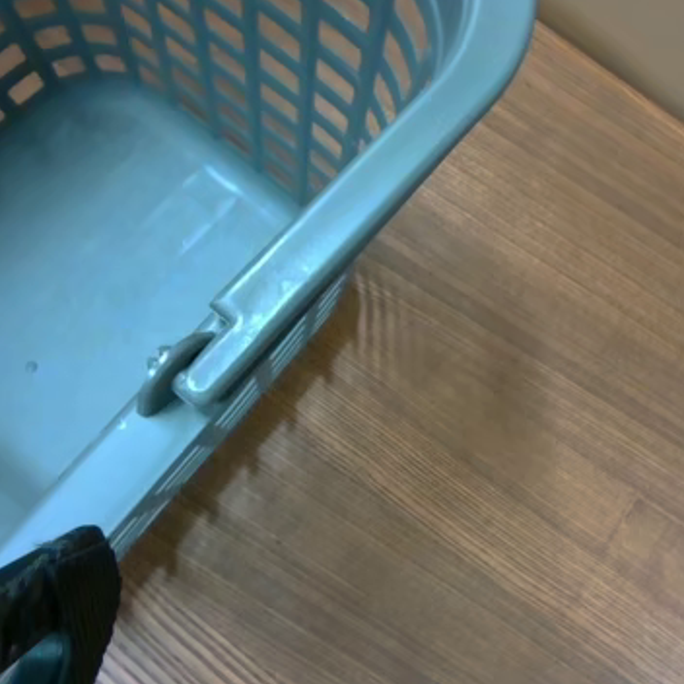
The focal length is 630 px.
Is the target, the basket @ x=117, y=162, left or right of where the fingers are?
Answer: left
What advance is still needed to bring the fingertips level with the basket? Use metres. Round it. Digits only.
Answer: 0.34
